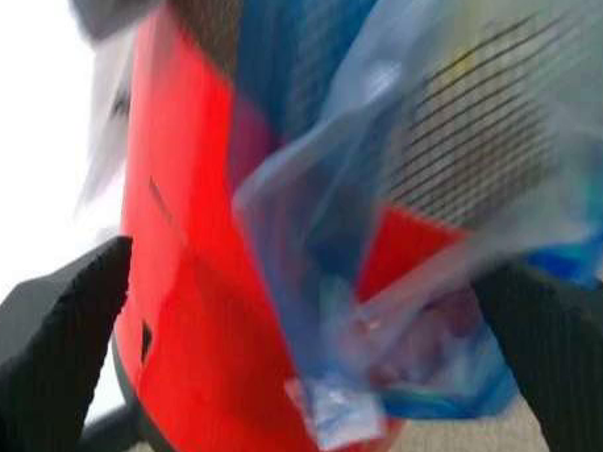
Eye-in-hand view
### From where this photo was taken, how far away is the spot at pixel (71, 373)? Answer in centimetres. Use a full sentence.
Measured from the camera, the spot at pixel (71, 373) is 8.8 cm away.

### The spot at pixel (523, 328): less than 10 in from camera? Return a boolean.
True

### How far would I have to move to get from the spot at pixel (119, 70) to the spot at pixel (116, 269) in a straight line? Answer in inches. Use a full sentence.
The estimated distance from the spot at pixel (116, 269) to the spot at pixel (119, 70) is 9.6 in.

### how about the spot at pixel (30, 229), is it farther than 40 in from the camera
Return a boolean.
False

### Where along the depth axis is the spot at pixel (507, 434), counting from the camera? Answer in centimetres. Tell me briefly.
The depth of the spot at pixel (507, 434) is 51.3 cm.

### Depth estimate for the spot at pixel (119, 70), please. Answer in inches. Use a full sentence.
The spot at pixel (119, 70) lies at roughly 12.4 in from the camera.

